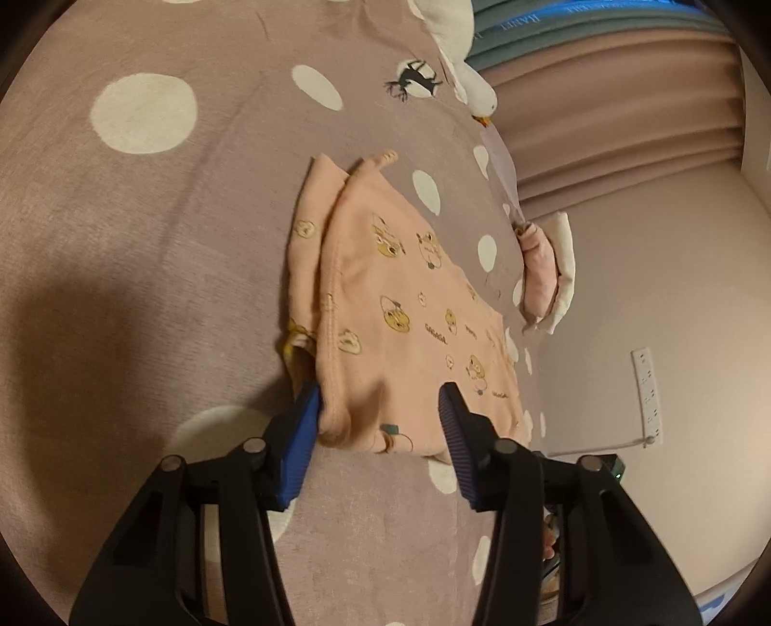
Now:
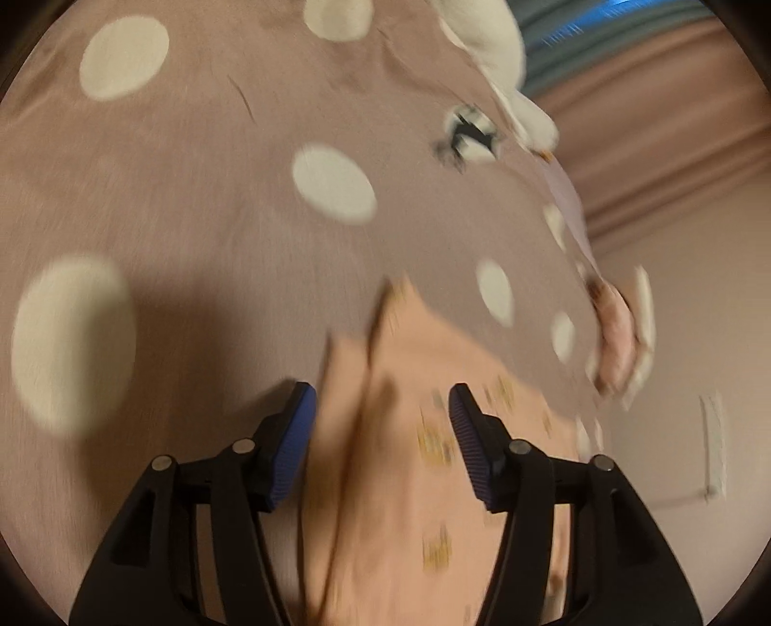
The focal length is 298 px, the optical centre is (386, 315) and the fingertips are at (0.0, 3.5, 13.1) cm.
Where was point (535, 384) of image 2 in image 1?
[458, 264]
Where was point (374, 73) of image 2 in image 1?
[351, 26]
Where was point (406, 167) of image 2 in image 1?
[365, 90]
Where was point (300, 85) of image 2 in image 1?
[300, 26]
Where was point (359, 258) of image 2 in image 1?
[331, 129]
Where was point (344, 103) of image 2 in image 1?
[326, 43]
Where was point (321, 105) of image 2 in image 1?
[311, 41]
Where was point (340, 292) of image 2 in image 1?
[320, 140]
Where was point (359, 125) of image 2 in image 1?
[335, 59]
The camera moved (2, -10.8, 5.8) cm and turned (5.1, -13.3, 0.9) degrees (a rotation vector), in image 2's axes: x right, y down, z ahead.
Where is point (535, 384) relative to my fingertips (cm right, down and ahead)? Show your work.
In image 1: (458, 264)
Lens distortion: too large to triangulate
Depth by eye ≈ 30.9 cm
Right of the camera ≈ 17.4 cm
Down from the camera ≈ 8.0 cm
From the fingertips = (right, down, depth) - fingertips = (17.4, 8.0, 30.9) - (0.0, 3.5, 13.1) = (17.4, 4.5, 17.8) cm
Between the fingers? no
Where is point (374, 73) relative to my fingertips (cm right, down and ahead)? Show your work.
In image 1: (351, 26)
Lens distortion: too large to triangulate
Depth by eye ≈ 19.6 cm
Right of the camera ≈ -1.0 cm
Down from the camera ≈ -21.3 cm
From the fingertips = (right, down, depth) - fingertips = (-1.0, -21.3, 19.6) - (0.0, 3.5, 13.1) = (-1.0, -24.8, 6.5) cm
Between the fingers? no
